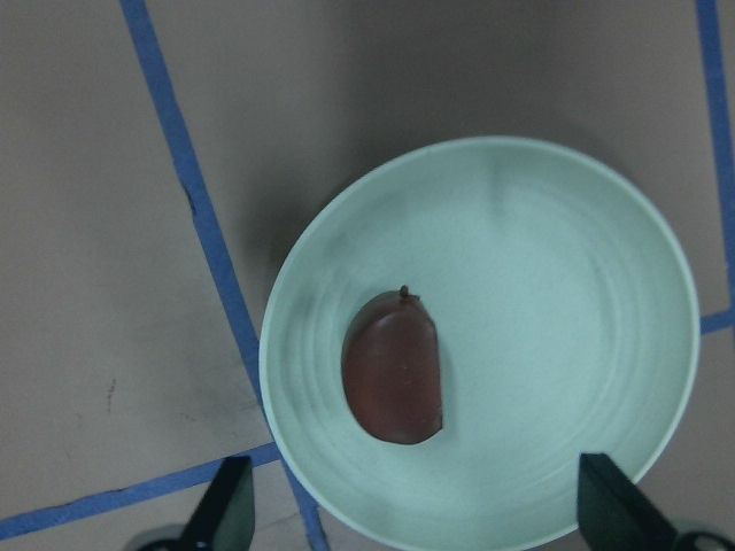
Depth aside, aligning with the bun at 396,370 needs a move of 2 millimetres left and 14 millimetres up.
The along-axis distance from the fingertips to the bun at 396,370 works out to 55 millimetres.
